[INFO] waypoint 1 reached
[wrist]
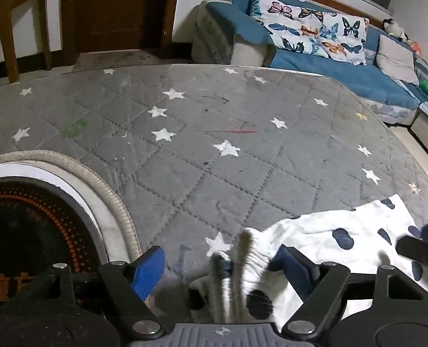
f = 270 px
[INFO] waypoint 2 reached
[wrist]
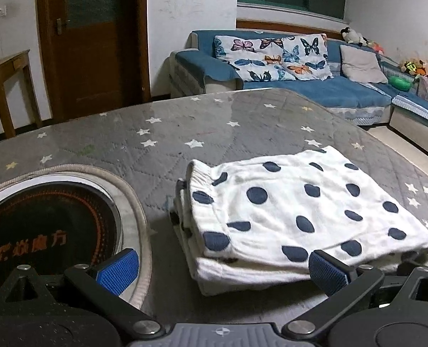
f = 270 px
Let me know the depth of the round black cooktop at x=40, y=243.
~24.0 cm

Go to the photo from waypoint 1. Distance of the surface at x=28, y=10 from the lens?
~131.5 cm

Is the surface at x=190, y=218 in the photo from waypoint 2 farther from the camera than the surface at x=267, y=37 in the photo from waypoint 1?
no

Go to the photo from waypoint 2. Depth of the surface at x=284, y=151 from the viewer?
~39.0 cm

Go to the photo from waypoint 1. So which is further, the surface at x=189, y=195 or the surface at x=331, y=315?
the surface at x=189, y=195

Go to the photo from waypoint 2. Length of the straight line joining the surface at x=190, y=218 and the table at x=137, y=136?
~27.2 cm

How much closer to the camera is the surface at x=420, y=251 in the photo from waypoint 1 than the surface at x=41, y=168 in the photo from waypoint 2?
22.4 cm

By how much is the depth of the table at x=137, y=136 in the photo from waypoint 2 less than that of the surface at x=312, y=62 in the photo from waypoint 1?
113.1 cm

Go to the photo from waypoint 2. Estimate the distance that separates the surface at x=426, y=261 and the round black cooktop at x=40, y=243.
~42.7 cm

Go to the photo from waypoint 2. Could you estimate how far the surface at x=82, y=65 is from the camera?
~196.5 cm

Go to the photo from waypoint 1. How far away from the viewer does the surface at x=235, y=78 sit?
~42.8 cm

